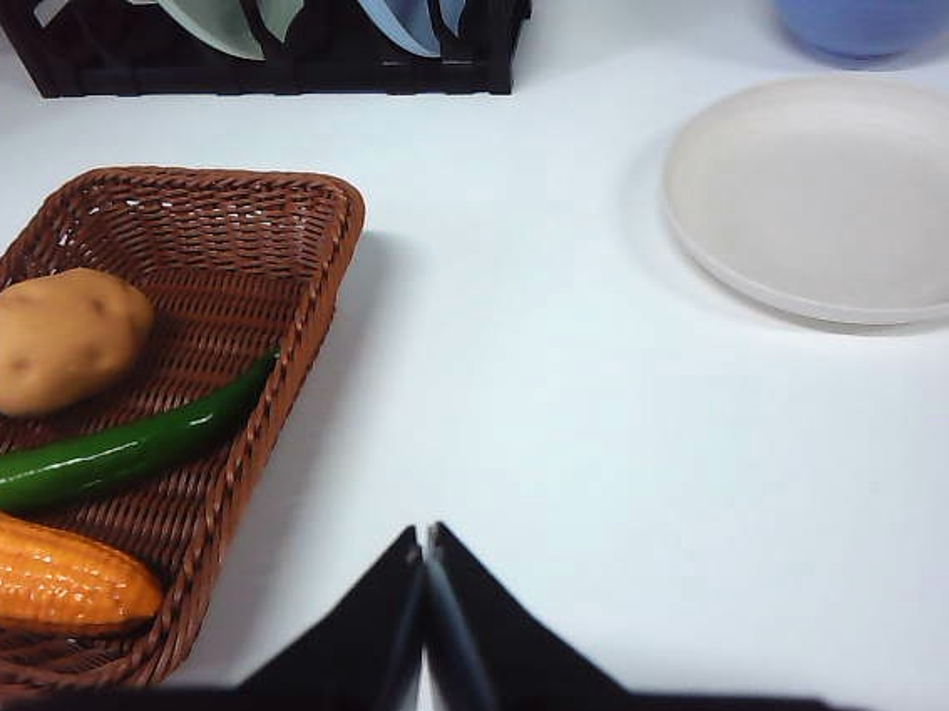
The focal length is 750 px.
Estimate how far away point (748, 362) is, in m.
0.379
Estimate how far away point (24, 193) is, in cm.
54.7
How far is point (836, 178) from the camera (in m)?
0.441
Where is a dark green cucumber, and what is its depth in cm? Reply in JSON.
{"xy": [114, 454], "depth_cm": 34.2}
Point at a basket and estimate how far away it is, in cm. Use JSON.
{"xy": [305, 327], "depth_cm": 34.8}
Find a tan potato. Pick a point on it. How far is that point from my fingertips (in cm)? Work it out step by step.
Where the fingertips would meet: pixel (432, 580), depth ≈ 12.3 cm
Tan potato: pixel (59, 340), depth ≈ 35.2 cm
Ahead = object depth − fingertip depth = 35.2 − 12.3 = 22.9 cm
Right of the fingertips ≈ -17.1 cm
Down from the fingertips ≈ -5.7 cm
Total distance = √(ahead² + right² + down²) = √(22.9² + (-17.1)² + (-5.7)²) = 29.1 cm
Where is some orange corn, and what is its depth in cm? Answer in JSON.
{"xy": [14, 571], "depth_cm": 29.5}
